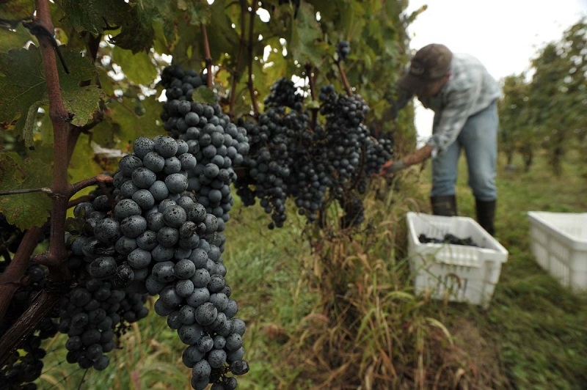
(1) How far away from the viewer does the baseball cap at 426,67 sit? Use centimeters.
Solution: 194.6cm
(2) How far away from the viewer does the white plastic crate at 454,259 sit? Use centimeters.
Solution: 171.8cm
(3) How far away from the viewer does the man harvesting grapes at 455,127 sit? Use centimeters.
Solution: 203.5cm
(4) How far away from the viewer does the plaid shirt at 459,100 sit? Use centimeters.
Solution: 202.7cm
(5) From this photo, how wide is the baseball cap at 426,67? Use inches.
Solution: 7.0in
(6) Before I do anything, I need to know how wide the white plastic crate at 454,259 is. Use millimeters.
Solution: 397mm
